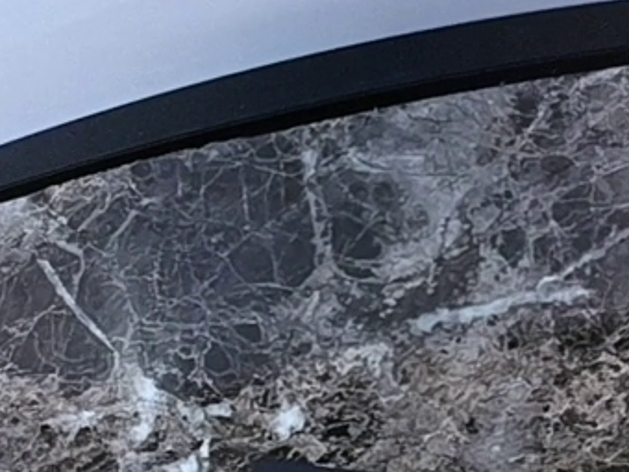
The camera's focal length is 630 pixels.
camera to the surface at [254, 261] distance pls 18 cm
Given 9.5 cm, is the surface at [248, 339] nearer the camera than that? no
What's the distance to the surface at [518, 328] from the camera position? 15 cm
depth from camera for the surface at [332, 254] 17 cm
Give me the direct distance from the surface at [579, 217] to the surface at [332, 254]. 7 cm
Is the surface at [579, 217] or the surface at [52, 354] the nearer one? the surface at [579, 217]
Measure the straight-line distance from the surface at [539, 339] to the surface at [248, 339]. 8 cm
